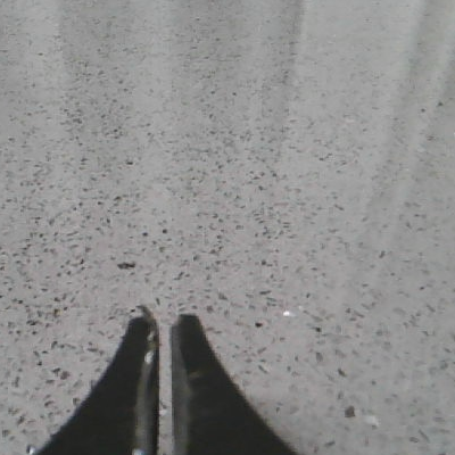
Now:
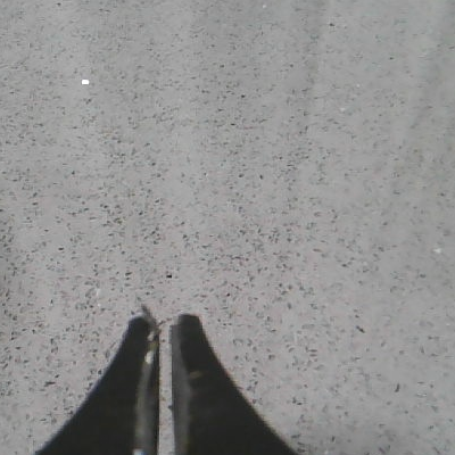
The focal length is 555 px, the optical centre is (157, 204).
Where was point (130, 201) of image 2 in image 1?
[92, 107]
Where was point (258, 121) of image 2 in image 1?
[233, 56]
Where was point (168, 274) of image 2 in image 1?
[129, 161]
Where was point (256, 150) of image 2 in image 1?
[230, 76]
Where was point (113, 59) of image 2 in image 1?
[87, 11]
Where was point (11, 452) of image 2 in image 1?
out of view
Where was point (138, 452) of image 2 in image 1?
on the gripper
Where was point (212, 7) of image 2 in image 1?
out of view
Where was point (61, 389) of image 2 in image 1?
out of view
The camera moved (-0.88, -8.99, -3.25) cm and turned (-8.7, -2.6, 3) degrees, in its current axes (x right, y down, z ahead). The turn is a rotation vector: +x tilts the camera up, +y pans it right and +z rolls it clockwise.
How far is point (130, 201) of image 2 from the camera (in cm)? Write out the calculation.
Match in image 1: (92, 107)
Lens distortion: small
With the camera's turn undone = (92, 107) rotated by (8.7, 2.6, -3) degrees = (108, 21)
Parallax in y = 21 − 201 = -180 px
Pixels from centre = 21 − 204 = -183 px
Depth = (focal length × move down − pixels from centre × move ahead) ÷ parallax = (555 × (-8.99) − (-183) × (-3.25)) ÷ (-180) = (-4989.45 − 594.75) ÷ (-180) = -5584.2 ÷ (-180) = 31.0 cm
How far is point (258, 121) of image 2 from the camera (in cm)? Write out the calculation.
Match in image 1: (233, 56)
Lens distortion: small
With the camera's turn undone = (233, 56) rotated by (8.7, 2.6, -3) degrees = (253, -45)
Parallax in y = -45 − 121 = -166 px
Pixels from centre = -45 − 204 = -249 px
Depth = (focal length × move down − pixels from centre × move ahead) ÷ parallax = (555 × (-8.99) − (-249) × (-3.25)) ÷ (-166) = (-4989.45 − 809.25) ÷ (-166) = -5798.7 ÷ (-166) = 34.9 cm
